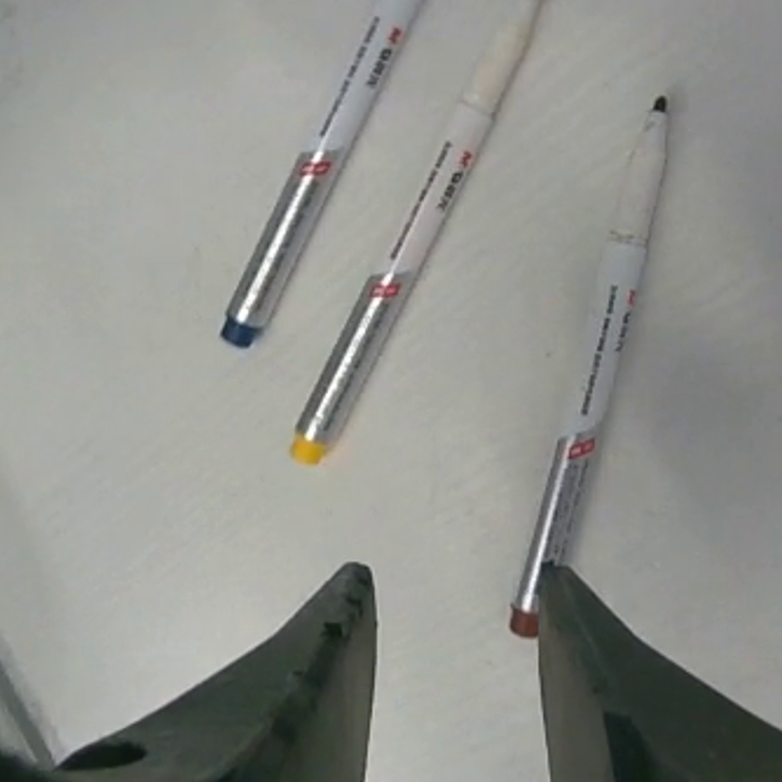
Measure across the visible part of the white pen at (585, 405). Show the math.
True size ≈ 13.2 cm
Endpoints: (527, 637), (664, 97)
Apparent size = √((664 − 527)² + (637 − 97)²) = 557 px
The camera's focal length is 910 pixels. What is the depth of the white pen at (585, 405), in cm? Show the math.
Depth = focal length × true size / apparent size = 910 × 13.2 / 557 = 21.6 cm
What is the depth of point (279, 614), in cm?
26.6
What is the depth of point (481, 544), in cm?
24.0
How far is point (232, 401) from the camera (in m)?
0.258
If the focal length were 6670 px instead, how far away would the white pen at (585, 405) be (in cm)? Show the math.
Depth = focal length × true size / apparent size = 6670 × 13.2 / 557 = 158.1 cm
